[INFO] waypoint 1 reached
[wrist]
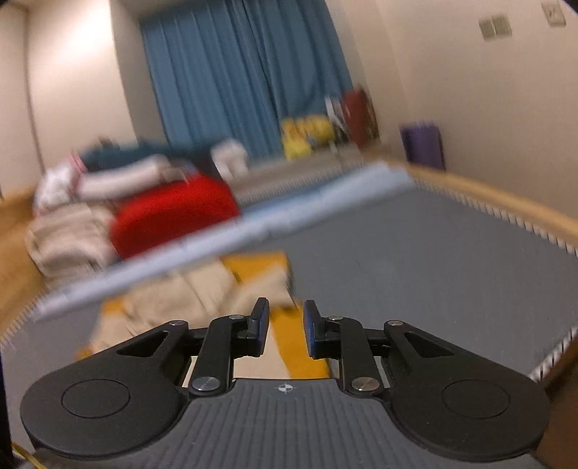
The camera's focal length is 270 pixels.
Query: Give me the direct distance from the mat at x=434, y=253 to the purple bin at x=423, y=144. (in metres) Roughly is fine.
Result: Around 0.9 metres
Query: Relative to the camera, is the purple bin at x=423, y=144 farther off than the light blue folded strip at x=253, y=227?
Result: Yes
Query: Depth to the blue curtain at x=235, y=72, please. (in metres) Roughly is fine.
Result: Around 1.9 metres
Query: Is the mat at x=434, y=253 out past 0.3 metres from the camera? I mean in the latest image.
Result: Yes
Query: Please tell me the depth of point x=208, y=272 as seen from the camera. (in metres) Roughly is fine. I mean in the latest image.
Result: Around 0.7 metres
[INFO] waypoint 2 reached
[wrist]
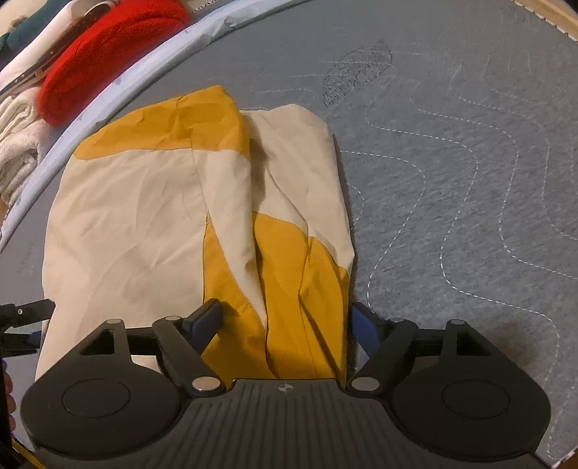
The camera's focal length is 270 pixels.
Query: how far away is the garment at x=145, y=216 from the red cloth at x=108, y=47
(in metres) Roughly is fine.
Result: Around 0.7 metres
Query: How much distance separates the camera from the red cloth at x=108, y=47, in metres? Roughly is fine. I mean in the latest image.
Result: Around 0.5 metres
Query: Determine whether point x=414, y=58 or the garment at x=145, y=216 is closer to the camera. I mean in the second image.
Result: The garment at x=145, y=216
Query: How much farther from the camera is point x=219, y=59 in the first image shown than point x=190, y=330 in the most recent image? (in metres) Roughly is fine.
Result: 1.7 metres
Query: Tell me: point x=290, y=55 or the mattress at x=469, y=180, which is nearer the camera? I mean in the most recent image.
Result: The mattress at x=469, y=180
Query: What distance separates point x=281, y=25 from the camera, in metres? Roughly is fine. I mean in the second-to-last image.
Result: Around 1.7 metres
